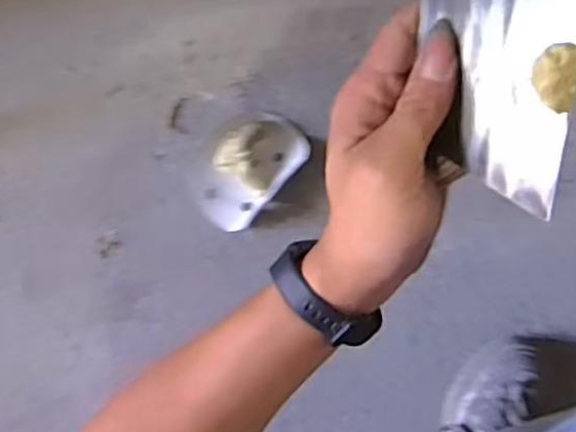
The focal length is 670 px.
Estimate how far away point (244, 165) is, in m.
0.620
